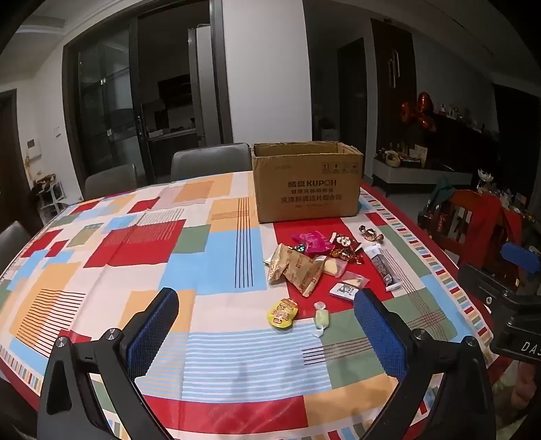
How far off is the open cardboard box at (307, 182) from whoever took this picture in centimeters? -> 42.3 cm
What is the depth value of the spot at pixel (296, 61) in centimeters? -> 121.1 cm
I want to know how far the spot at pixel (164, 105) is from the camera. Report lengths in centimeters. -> 305.6 cm
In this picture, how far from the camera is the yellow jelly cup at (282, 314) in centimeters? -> 24.5 cm
